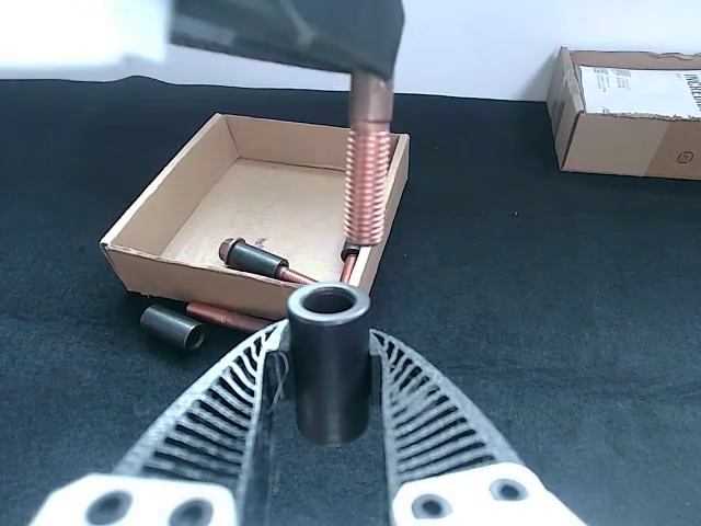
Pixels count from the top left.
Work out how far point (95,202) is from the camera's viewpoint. Roughly 39.1cm
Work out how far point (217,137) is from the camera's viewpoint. Roughly 39.4cm
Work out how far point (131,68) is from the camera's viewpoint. Roughly 53.1cm
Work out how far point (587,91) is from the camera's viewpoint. Roughly 39.5cm
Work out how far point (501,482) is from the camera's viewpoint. Roughly 8.0cm
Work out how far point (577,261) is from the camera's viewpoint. Roughly 32.3cm
